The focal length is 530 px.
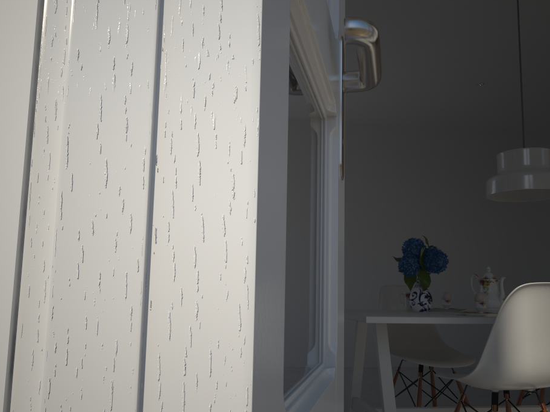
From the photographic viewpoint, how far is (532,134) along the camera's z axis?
604 cm

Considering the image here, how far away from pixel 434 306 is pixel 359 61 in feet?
17.3

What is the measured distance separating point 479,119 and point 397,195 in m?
1.16

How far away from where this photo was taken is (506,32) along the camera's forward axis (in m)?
3.74

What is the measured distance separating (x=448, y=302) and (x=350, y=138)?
3207mm

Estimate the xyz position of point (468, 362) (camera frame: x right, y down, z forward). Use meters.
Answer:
(0.98, 0.80, 2.69)

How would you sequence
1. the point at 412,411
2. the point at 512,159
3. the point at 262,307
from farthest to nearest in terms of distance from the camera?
the point at 512,159
the point at 412,411
the point at 262,307

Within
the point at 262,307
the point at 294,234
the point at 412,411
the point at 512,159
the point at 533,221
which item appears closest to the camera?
the point at 262,307

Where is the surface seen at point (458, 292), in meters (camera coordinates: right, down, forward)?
(1.96, 0.92, 5.64)

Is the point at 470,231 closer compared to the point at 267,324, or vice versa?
the point at 267,324

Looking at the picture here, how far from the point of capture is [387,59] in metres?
4.21

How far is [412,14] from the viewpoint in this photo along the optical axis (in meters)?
3.53

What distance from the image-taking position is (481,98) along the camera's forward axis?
16.4ft

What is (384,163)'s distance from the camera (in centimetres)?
575

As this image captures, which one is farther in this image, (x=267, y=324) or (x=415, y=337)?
(x=415, y=337)

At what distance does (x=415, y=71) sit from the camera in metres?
4.44

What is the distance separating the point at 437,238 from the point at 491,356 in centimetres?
395

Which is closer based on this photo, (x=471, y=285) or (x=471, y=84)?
(x=471, y=285)

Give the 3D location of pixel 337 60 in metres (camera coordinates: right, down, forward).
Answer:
(0.08, -0.20, 0.73)

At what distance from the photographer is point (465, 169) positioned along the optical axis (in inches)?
231

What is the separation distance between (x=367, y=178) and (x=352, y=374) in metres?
3.33

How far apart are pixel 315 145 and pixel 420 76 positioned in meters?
4.10

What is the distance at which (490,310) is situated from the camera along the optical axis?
253 cm
